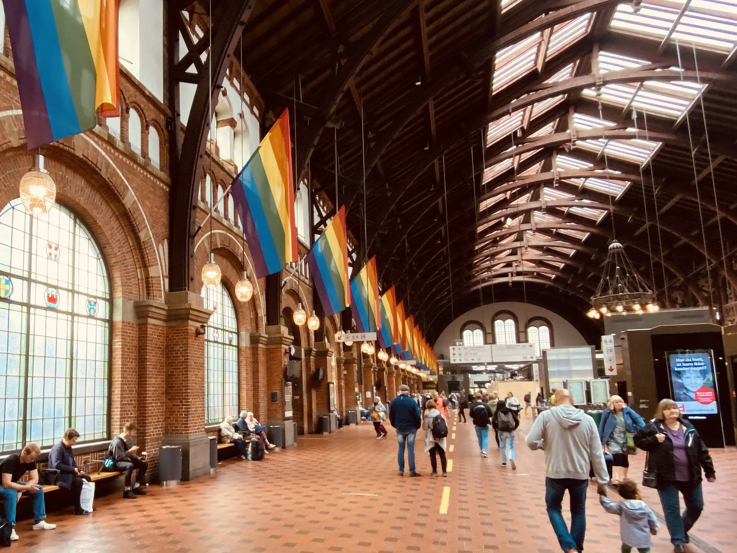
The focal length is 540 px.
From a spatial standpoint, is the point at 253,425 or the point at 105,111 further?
the point at 253,425

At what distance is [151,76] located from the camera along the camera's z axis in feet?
34.6

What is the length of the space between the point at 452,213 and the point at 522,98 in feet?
40.5

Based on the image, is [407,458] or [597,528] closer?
[597,528]

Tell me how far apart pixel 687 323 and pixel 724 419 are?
3331mm

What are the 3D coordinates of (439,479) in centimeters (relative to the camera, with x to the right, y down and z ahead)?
(127, 388, 1041)

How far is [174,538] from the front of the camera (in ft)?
19.0

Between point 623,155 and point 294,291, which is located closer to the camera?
point 294,291

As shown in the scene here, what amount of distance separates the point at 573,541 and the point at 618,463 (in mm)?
4065

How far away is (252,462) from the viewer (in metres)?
12.6

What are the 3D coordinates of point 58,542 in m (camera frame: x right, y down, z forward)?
(-3.56, 3.06, 5.47)

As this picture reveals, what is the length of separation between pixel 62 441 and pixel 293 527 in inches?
145

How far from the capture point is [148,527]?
6240 mm

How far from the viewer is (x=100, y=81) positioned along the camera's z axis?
18.2 feet

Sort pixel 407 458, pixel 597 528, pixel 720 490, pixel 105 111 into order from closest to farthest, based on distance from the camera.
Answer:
pixel 105 111
pixel 597 528
pixel 720 490
pixel 407 458

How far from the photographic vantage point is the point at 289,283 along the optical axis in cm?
1839

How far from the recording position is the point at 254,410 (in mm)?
15441

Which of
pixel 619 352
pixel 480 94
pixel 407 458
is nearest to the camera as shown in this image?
pixel 407 458

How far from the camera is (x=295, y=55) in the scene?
616 inches

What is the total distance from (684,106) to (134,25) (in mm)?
22683

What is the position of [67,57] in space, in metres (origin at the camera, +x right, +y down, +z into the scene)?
(-3.12, -2.25, 5.34)

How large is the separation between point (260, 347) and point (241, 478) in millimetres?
5991

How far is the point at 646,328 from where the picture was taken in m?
17.4
